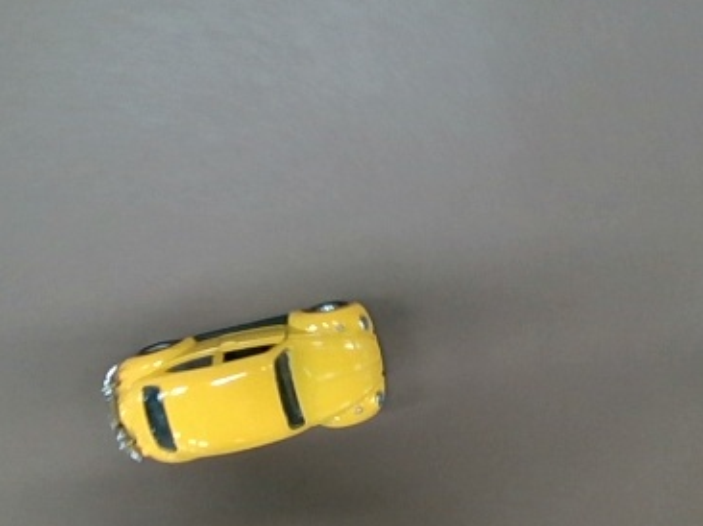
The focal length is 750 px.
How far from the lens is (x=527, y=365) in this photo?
0.313 metres

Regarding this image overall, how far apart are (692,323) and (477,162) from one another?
0.114 m

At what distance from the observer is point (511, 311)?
1.015 feet

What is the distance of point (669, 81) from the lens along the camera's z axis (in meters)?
0.303

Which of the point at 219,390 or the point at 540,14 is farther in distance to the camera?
the point at 540,14

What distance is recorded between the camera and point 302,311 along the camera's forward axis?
29.3cm

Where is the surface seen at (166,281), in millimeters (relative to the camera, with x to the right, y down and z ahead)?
(-75, 7, 295)

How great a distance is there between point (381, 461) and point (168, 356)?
3.98 inches

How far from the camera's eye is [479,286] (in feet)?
1.006

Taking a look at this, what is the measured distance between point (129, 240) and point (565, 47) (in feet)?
0.612

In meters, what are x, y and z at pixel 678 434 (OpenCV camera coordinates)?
(0.140, 0.074, 0.323)

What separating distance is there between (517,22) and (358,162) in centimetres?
8.1

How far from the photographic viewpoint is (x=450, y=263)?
0.304 m

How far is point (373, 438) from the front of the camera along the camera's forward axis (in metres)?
0.311

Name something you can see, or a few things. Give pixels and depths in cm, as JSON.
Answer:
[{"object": "yellow beetle car", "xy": [250, 390], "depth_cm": 27.0}]

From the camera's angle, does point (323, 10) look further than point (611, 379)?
No

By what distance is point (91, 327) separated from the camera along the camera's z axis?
0.968ft

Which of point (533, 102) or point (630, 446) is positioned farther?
point (630, 446)
